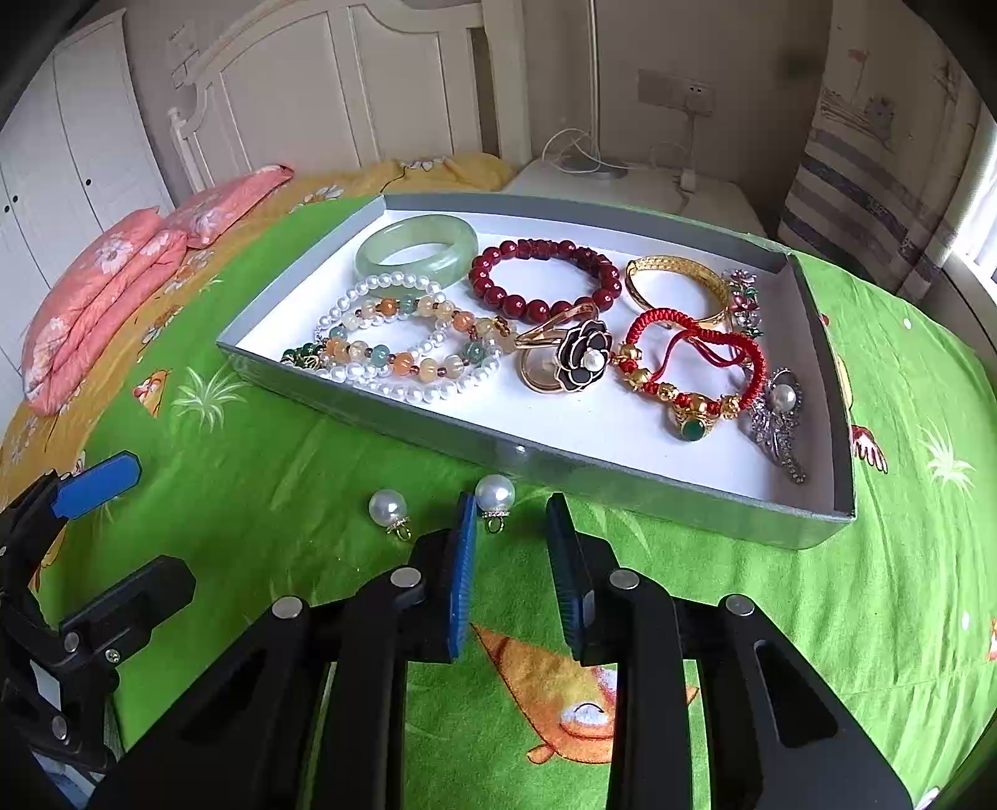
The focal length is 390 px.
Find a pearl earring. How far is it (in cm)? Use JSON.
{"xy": [493, 493], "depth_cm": 12.7}
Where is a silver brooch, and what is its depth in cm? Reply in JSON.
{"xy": [777, 409], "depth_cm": 13.3}
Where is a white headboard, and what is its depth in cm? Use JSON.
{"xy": [313, 108], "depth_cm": 78.7}
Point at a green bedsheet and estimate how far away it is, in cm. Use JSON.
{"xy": [254, 488], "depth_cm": 14.6}
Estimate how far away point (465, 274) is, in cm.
21.2
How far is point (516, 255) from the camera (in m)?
0.222
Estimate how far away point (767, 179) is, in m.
0.634
